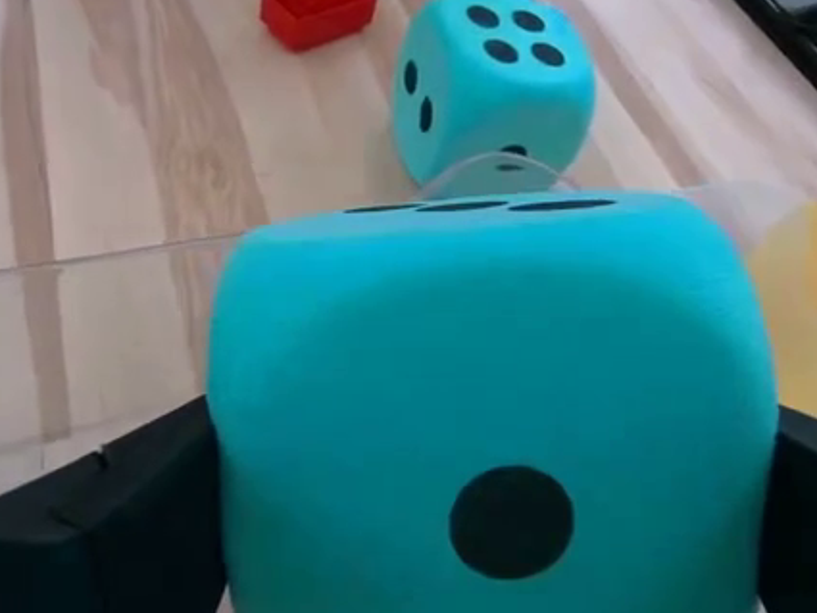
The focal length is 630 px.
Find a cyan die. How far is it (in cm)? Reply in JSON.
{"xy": [495, 73], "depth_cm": 27.8}
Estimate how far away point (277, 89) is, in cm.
34.8
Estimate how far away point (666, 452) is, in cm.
7.8
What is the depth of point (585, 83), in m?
0.296
